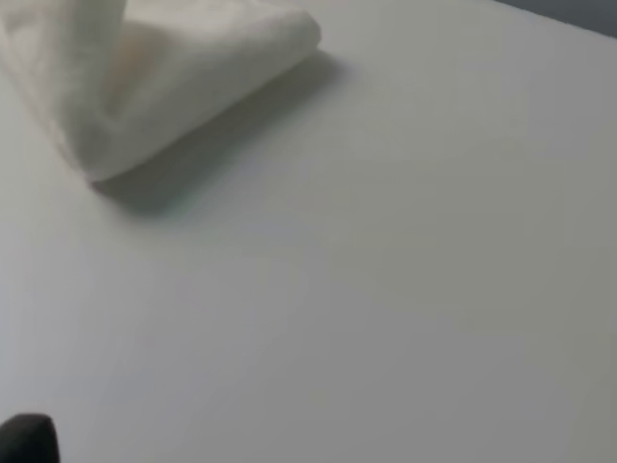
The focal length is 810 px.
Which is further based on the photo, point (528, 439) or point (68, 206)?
point (68, 206)

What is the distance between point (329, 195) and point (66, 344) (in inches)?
7.06

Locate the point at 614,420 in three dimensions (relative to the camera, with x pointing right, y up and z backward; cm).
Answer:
(15.7, -9.7, -41.4)

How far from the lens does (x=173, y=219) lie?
1.636 ft

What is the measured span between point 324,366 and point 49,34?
25.8 cm

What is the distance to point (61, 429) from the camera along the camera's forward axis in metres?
0.408

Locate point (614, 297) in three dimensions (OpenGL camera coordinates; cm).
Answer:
(17.8, -3.8, -46.7)

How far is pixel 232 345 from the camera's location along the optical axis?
17.27 inches

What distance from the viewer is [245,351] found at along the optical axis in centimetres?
43.7

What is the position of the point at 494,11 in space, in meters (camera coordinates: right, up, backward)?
(0.151, 0.179, -0.660)

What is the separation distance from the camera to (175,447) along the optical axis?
1.320 feet

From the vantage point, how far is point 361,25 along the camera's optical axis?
64.1 centimetres

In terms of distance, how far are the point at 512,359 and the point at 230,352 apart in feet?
0.497

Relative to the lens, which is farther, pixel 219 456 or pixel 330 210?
pixel 330 210

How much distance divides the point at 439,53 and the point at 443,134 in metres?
0.094

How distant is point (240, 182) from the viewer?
522mm

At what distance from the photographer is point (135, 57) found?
0.541 m

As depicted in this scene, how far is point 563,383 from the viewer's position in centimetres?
42.8

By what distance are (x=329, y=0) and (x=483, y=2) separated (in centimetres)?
12.7

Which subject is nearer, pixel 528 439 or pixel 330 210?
pixel 528 439

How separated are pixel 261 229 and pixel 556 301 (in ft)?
0.586
